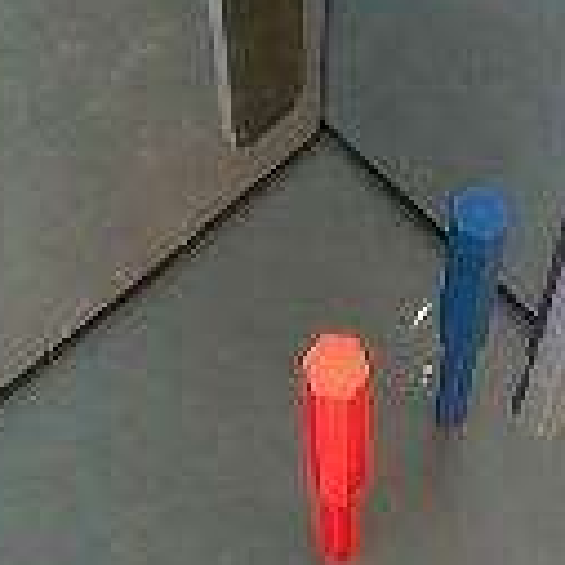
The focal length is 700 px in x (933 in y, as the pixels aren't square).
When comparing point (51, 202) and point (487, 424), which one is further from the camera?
point (51, 202)

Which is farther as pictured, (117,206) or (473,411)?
(117,206)

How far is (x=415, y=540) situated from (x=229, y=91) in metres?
0.192

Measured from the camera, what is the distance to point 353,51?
1.428 feet

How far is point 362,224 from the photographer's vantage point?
408 millimetres

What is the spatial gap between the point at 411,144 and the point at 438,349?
0.330 ft

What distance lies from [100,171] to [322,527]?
0.614ft

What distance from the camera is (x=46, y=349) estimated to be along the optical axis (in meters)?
0.367

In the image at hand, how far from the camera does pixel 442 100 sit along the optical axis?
0.394 m

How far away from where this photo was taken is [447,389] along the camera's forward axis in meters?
0.318

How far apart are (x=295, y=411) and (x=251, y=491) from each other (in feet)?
0.128

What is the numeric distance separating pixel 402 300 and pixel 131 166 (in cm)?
15.5

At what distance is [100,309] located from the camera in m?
0.379

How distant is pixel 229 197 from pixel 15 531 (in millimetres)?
178

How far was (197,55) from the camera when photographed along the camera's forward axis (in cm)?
40.6

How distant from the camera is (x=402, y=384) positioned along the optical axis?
1.139 ft

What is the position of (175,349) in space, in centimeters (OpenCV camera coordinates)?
(-5.5, 2.7, 37.0)

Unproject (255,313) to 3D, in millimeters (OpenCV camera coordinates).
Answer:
(-14, 13, 378)

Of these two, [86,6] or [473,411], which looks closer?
[473,411]

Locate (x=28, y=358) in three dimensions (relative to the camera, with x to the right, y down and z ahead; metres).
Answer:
(-0.127, 0.029, 0.362)

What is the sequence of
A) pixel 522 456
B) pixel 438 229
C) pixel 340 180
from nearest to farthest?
pixel 522 456, pixel 438 229, pixel 340 180

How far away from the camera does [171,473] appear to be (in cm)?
33.1

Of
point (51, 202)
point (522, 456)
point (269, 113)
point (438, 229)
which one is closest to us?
point (269, 113)
